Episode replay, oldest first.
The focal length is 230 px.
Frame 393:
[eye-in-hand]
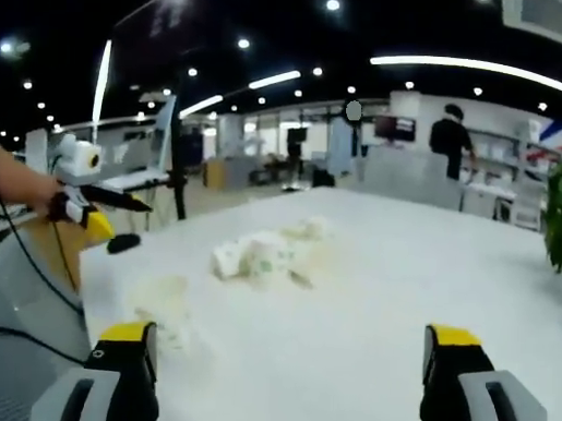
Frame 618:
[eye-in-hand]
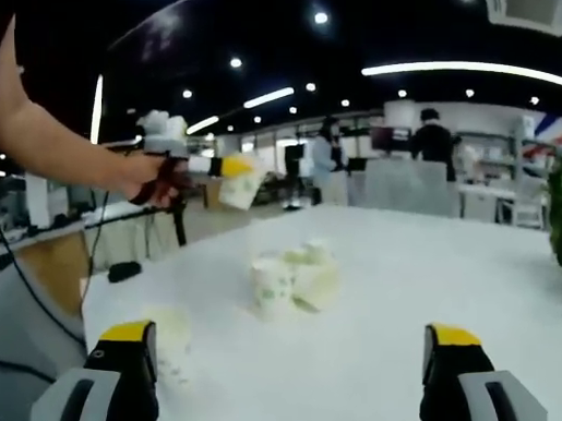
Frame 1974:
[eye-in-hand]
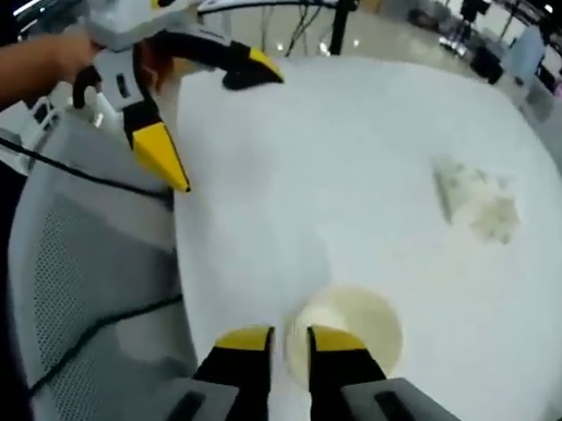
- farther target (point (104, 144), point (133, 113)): point (104, 144)
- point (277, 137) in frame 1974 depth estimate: 31.3 centimetres
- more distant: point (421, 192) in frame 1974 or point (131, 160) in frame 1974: point (421, 192) in frame 1974
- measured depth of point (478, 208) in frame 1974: 21.1 centimetres
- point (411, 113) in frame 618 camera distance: 418.0 centimetres
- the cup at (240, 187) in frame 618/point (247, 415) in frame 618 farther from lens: the cup at (240, 187) in frame 618
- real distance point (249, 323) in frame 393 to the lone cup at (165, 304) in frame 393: 12.8 centimetres
